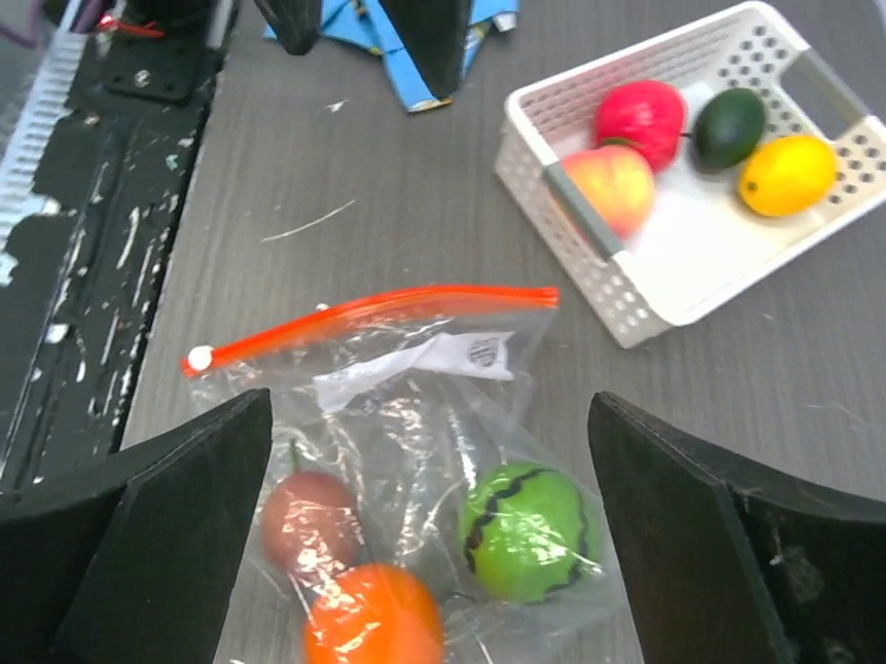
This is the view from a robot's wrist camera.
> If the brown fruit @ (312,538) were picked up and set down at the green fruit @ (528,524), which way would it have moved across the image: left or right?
right
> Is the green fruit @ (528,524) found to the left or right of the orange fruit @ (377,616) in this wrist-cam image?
right
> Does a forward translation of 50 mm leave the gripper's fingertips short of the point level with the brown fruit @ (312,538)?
no
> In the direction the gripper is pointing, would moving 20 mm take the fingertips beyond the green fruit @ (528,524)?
no
